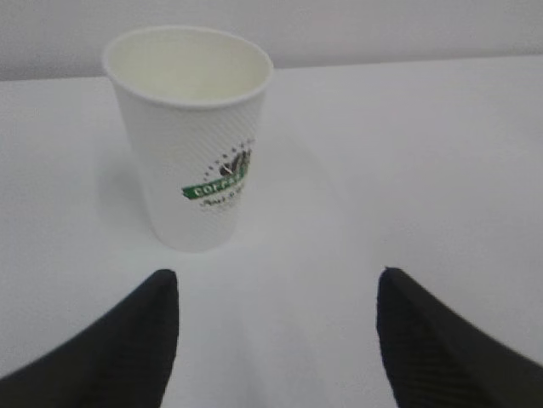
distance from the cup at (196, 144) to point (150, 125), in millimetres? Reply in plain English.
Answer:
The segment joining the cup at (196, 144) and point (150, 125) has a length of 22 millimetres.
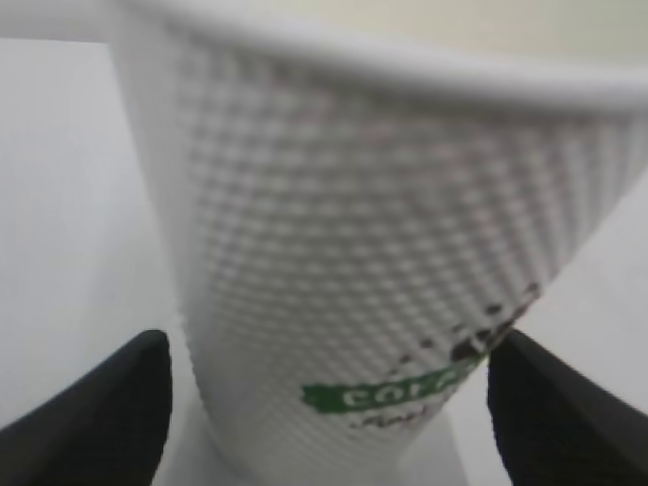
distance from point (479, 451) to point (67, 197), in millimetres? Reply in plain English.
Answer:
The segment joining point (479, 451) and point (67, 197) has a length of 159 millimetres.
